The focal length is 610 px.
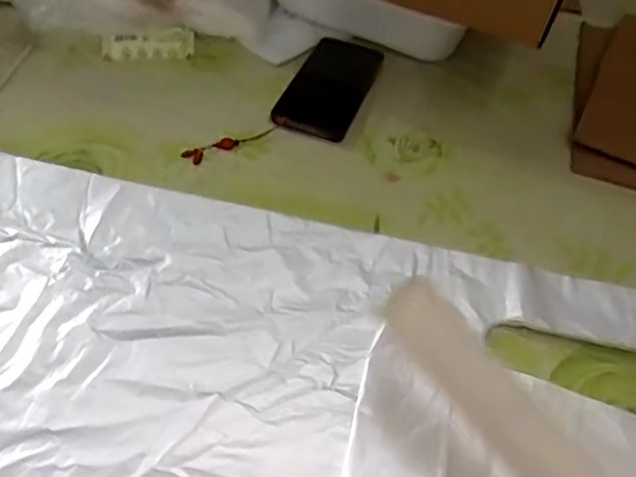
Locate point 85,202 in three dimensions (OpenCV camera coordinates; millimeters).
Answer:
(-195, -30, 513)

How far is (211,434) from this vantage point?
0.396 metres

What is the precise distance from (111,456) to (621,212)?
0.471 meters

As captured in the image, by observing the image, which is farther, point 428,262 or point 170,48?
point 170,48

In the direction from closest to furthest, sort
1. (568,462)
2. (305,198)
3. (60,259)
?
(568,462) → (60,259) → (305,198)

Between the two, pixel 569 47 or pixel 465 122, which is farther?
pixel 569 47

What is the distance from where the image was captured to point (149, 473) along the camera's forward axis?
0.378m

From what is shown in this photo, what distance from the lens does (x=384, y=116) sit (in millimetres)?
629

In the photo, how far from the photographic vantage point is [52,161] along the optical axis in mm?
547

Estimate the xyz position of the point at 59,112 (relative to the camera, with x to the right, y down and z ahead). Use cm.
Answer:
(-24.8, -12.1, 58.8)

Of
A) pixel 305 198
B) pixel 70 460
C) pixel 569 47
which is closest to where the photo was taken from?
pixel 70 460

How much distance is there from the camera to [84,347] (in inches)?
16.90

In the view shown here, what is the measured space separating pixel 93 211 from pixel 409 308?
286 mm

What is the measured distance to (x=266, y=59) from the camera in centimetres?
66.4

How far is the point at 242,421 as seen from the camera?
1.322ft

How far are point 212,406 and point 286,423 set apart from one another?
5.1 cm

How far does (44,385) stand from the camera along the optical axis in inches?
16.07

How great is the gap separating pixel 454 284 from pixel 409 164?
148mm

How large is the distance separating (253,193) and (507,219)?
9.05 inches

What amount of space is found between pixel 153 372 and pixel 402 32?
18.92 inches

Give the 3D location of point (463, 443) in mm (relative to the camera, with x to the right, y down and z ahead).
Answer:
(95, 134, 398)

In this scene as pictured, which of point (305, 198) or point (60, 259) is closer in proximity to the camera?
point (60, 259)

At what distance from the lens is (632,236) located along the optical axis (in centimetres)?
54.1
